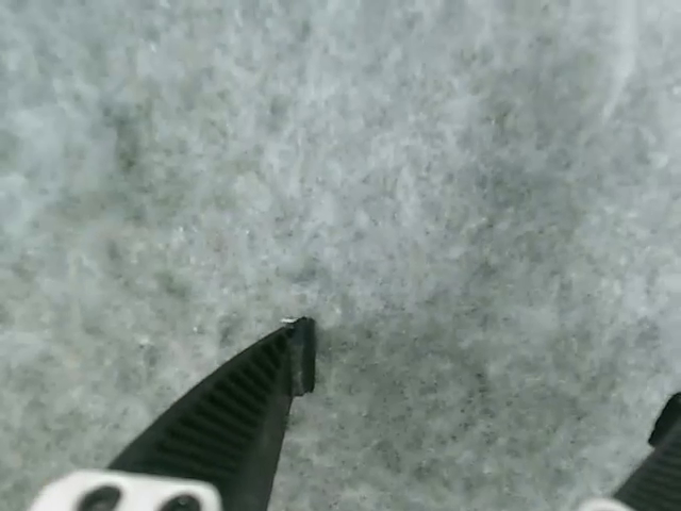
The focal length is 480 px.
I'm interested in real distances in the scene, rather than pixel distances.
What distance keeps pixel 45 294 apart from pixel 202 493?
5.9cm

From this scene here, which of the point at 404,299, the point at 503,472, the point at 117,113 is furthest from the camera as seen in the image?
the point at 503,472

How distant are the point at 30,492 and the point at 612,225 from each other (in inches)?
6.25

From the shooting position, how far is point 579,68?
0.113 meters

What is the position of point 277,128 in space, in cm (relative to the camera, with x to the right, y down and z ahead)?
(-1.6, -2.7, 10.3)

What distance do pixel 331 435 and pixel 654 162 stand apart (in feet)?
0.360

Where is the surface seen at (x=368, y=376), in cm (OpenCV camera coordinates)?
(0.5, 3.1, 12.3)

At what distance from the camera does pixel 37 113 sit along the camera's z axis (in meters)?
0.093

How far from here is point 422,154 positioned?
111 millimetres

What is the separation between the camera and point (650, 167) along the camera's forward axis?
0.405 ft

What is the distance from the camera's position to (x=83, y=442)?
0.370 feet

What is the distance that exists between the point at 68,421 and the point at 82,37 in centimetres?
8.3

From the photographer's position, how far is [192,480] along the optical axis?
0.078m

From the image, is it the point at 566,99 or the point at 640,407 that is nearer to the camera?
the point at 566,99

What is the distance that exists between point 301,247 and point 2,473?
0.087 meters

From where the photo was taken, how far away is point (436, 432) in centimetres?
13.2

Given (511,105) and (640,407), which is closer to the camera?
(511,105)

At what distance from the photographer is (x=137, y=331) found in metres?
0.108

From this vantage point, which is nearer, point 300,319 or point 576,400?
point 300,319

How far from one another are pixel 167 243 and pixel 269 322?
29 millimetres

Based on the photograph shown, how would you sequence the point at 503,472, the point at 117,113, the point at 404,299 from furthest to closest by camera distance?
the point at 503,472 > the point at 404,299 > the point at 117,113

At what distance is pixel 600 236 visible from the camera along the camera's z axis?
4.96 inches

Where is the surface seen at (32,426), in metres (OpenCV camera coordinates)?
(-0.072, 0.039, 0.109)
